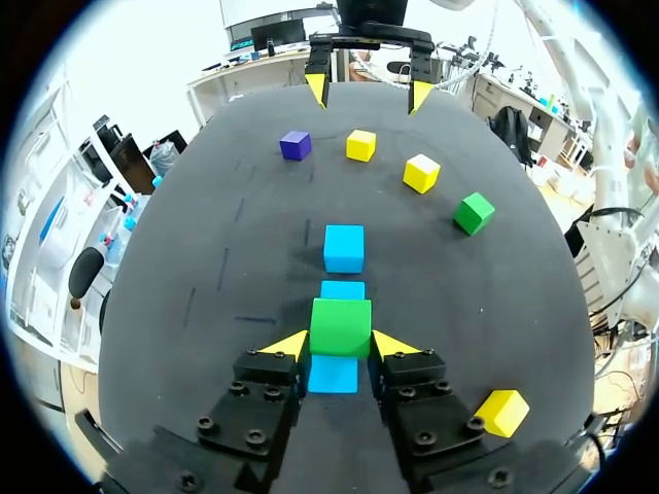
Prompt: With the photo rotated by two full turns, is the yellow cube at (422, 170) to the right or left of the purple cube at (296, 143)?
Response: right

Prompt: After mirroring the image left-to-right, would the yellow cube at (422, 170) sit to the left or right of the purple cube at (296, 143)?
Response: left

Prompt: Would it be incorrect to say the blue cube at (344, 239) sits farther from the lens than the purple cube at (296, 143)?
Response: yes

